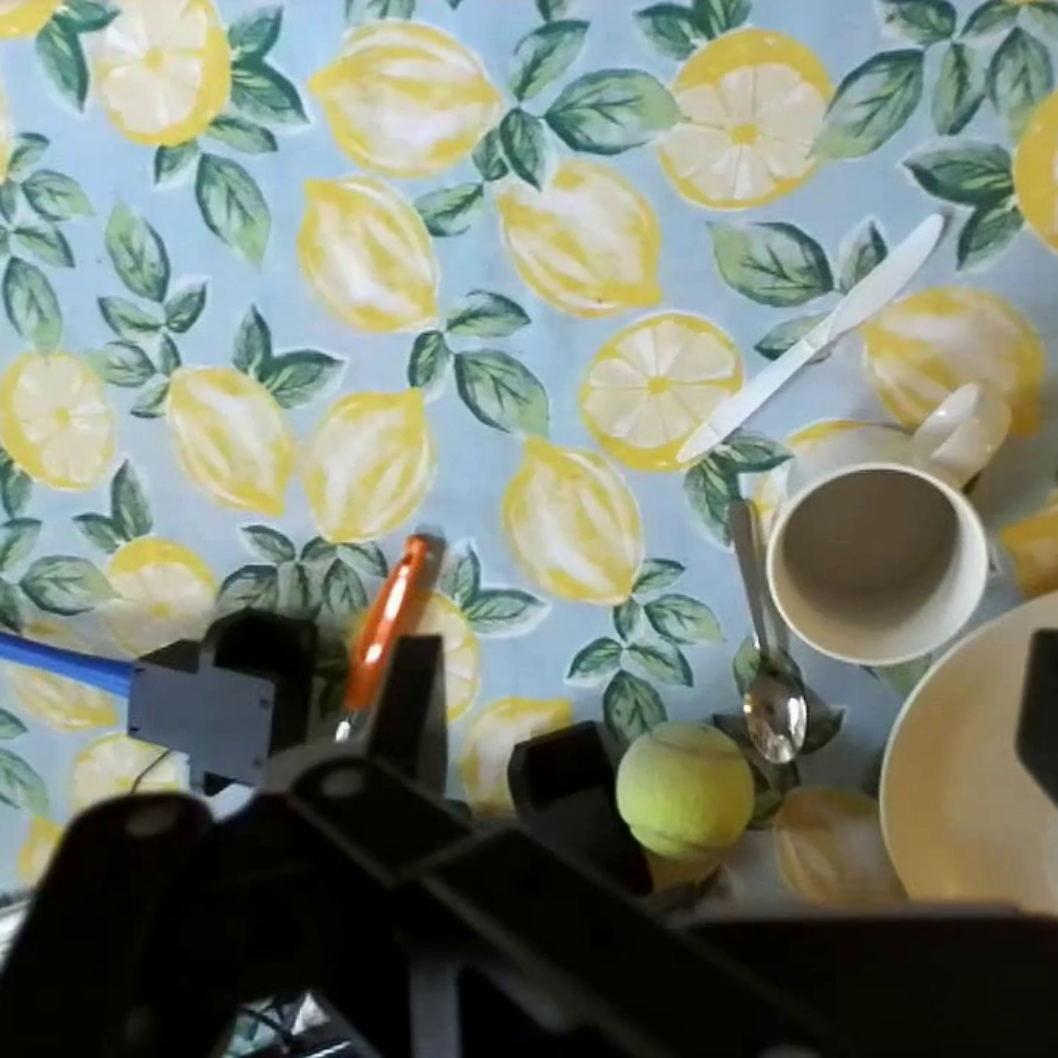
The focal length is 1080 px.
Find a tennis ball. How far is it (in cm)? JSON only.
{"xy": [684, 791], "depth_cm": 49.8}
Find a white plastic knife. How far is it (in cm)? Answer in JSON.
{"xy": [814, 343], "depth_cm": 49.2}
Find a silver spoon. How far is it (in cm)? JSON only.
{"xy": [776, 710], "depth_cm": 52.3}
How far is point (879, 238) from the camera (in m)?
0.476
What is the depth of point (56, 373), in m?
0.588
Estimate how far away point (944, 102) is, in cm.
45.8
